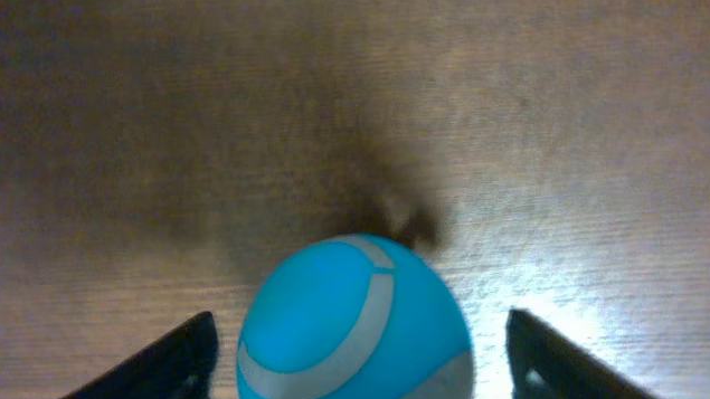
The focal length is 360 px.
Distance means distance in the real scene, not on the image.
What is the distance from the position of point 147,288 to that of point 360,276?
0.298ft

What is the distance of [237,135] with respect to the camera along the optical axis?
0.381ft

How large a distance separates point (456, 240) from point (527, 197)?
1.05 inches

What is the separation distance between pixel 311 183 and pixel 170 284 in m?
0.06

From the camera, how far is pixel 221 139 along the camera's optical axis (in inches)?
4.58

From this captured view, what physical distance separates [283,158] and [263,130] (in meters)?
0.01

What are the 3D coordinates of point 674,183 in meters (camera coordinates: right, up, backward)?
(0.103, 0.005, -0.116)

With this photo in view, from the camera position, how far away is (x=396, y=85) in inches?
4.43

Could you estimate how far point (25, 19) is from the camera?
0.11m

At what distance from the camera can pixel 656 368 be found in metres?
0.13

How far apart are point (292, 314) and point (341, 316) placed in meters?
0.01

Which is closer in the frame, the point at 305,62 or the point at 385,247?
the point at 385,247

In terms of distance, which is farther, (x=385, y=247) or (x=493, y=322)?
(x=493, y=322)

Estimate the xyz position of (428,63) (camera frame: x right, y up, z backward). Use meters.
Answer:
(0.023, 0.042, -0.111)

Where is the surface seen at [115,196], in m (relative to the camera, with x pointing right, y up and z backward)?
(-0.080, 0.001, -0.120)

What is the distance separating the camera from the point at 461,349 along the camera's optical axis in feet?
0.25

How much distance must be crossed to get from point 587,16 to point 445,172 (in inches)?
2.45

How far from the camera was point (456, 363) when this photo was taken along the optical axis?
0.07m

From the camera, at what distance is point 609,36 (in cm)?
10.9

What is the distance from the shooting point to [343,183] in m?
0.12

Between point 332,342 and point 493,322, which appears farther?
point 493,322
